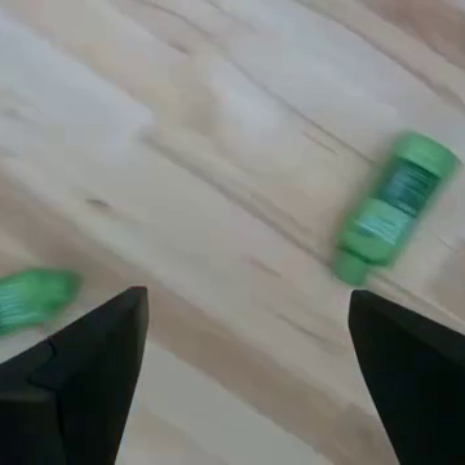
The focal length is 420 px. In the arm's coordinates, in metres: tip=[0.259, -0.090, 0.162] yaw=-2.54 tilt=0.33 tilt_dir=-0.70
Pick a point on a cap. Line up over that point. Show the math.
Cap: at (351, 269)
Where the gripper would land: (250, 251)
Gap right in the picture ≈ 0.064 m
Gap up in the picture ≈ -0.009 m
Picture right, in the arm's axes = (cos(yaw), sin(yaw)) = (cos(-2.54), sin(-2.54)) = (-0.824, -0.566)
Picture up, in the arm's axes = (-sin(yaw), cos(yaw)) = (0.566, -0.824)
Move = gap right × picture right + gap up × picture up = 0.064 × (-0.824, -0.566) + (-0.009) × (0.566, -0.824) = (-0.058, -0.029) m
Goal = tip + move = (0.259, -0.090) + (-0.058, -0.029) = (0.201, -0.119) m
Length of the move = √((-0.058)² + (-0.029)²) = 0.065 m
Lined up to begin with (within 0.02 m)? 0.065 ≥ 0.02, so no
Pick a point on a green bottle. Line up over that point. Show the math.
Green bottle: at (420, 168)
Where the gripper would land: (250, 251)
Gap right in the picture ≈ 0.100 m
Gap up in the picture ≈ 0.052 m
Picture right, in the arm's axes = (cos(yaw), sin(yaw)) = (cos(-2.54), sin(-2.54)) = (-0.824, -0.566)
Picture up, in the arm's axes = (-sin(yaw), cos(yaw)) = (0.566, -0.824)
Move = gap right × picture right + gap up × picture up = 0.100 × (-0.824, -0.566) + 0.052 × (0.566, -0.824) = (-0.053, -0.099) m
Goal = tip + move = (0.259, -0.090) + (-0.053, -0.099) = (0.206, -0.189) m
Length of the move = √((-0.053)² + (-0.099)²) = 0.112 m
Lined up to begin with (within 0.02 m)? 0.112 ≥ 0.02, so no
